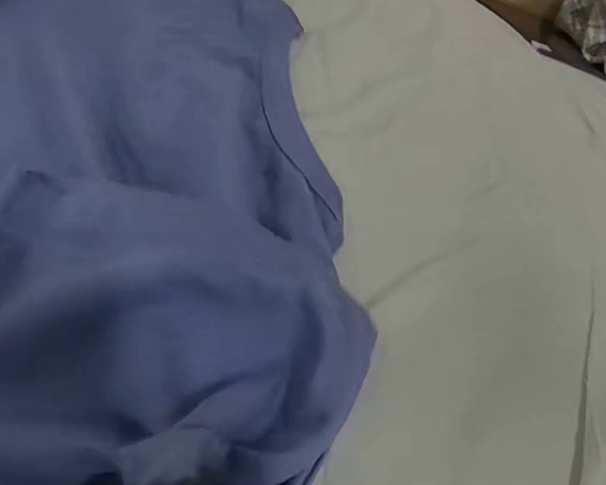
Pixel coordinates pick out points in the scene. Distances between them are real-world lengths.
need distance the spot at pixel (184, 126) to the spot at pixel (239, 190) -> 5.0 cm
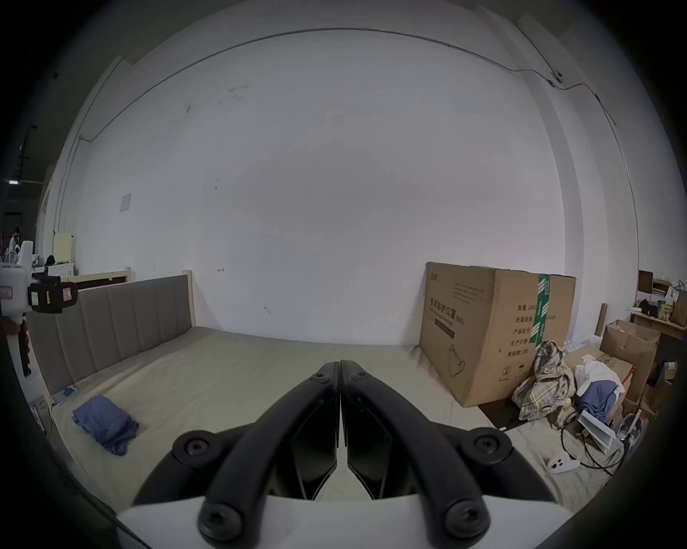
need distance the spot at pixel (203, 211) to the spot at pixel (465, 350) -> 163.0 cm
